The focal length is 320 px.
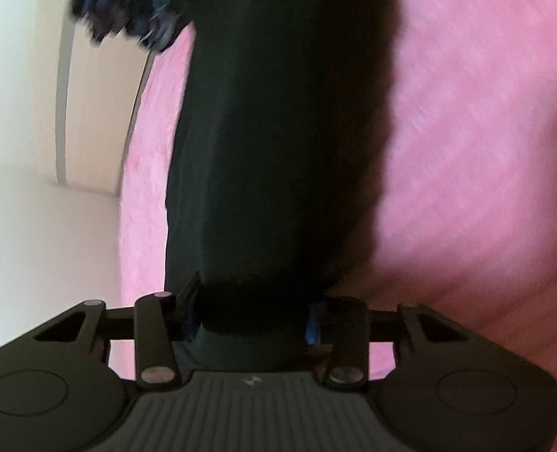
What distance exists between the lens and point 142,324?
3.28 inches

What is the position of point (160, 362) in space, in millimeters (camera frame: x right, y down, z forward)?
(-28, 33, 68)

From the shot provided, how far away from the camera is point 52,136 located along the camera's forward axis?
3.682 feet

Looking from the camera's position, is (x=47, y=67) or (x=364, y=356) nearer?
(x=364, y=356)

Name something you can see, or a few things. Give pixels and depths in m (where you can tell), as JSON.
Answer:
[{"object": "long black garment", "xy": [284, 124], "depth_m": 0.140}, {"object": "pink ribbed blanket", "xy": [495, 124]}]

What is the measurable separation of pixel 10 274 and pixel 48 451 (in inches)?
59.92

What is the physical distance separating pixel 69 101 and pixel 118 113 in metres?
0.224

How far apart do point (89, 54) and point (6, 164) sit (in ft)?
2.736

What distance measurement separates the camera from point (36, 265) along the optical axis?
3.751ft

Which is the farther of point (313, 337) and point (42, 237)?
point (42, 237)

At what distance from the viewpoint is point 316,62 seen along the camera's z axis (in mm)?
140

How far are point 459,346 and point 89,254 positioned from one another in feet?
5.161

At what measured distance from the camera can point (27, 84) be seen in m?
0.881

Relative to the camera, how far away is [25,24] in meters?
0.673

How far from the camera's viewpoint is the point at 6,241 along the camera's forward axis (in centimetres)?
107.3

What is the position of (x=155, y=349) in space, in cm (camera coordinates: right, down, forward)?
(-3.1, 3.1, 7.3)

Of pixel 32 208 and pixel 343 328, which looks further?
pixel 32 208

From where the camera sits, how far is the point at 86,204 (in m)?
1.423
